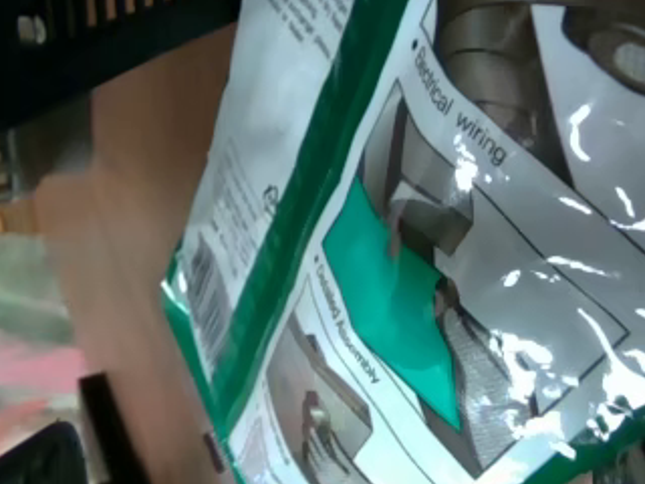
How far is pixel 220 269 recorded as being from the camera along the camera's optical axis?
192 mm

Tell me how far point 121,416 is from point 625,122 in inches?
17.99

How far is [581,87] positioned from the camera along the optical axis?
0.282 ft

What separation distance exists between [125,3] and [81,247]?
15.77 inches

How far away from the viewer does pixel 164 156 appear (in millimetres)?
280

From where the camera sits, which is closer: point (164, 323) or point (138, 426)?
point (164, 323)

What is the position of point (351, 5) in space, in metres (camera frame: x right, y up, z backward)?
(0.006, 0.044, -0.122)

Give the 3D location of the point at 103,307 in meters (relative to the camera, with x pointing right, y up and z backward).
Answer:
(-0.156, -0.047, -0.469)

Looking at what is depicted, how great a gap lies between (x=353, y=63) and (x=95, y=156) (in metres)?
0.328

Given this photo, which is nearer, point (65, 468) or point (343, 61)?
point (65, 468)

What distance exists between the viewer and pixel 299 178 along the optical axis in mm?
147

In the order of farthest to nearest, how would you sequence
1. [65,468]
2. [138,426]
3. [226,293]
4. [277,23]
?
1. [138,426]
2. [226,293]
3. [277,23]
4. [65,468]

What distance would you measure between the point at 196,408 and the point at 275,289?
149 millimetres

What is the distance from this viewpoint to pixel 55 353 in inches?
37.25

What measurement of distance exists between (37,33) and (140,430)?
1.083 feet

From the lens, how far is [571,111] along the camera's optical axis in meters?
0.088

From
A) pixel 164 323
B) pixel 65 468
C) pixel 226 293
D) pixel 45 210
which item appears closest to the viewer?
pixel 65 468

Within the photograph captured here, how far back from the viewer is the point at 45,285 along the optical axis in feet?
2.904

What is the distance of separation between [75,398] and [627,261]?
1.029 m

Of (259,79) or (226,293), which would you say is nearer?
(259,79)

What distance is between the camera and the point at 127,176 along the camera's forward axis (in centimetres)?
34.7

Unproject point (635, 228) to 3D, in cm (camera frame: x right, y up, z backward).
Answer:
(4.0, 0.2, -8.2)

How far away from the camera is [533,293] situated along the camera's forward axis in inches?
3.82
